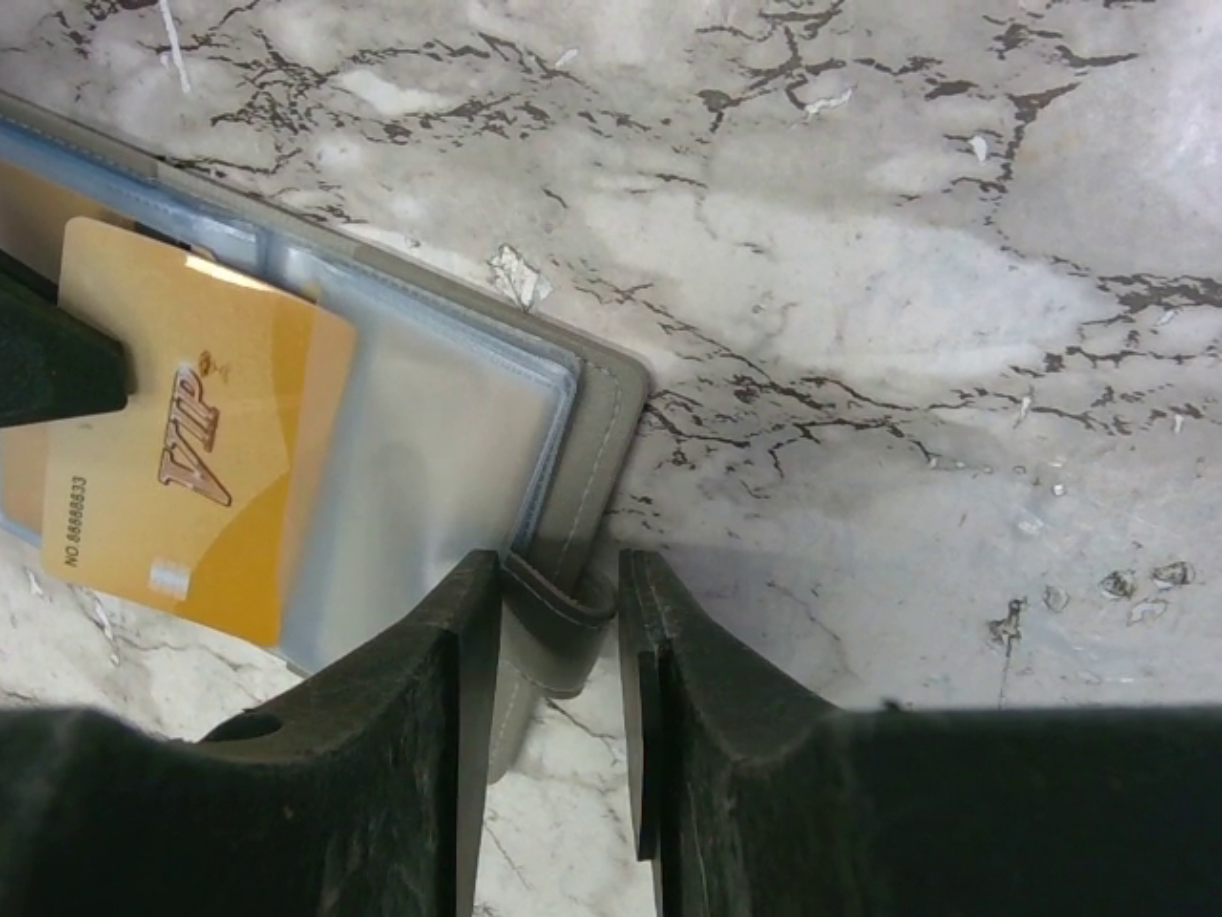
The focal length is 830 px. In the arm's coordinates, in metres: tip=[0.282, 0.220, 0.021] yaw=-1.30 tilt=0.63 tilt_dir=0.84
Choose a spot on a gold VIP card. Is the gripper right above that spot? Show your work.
Gold VIP card: at (180, 478)
Spot straight below the gripper: (572, 554)
Offset right in the picture ≈ -0.081 m
Offset up in the picture ≈ 0.008 m
Picture right, in the arm's axes = (cos(yaw), sin(yaw)) = (cos(-1.30), sin(-1.30)) = (0.267, -0.964)
Picture up, in the arm's axes = (-sin(yaw), cos(yaw)) = (0.964, 0.267)
Move = offset right * picture right + offset up * picture up = -0.081 * (0.267, -0.964) + 0.008 * (0.964, 0.267) = (-0.014, 0.080) m
Target = tip + move = (0.282, 0.220) + (-0.014, 0.080) = (0.268, 0.300) m
Length of the move = sqrt((-0.014)^2 + 0.080^2) = 0.081 m
Lined up (within 0.02 m)? 0.081 >= 0.02, so no
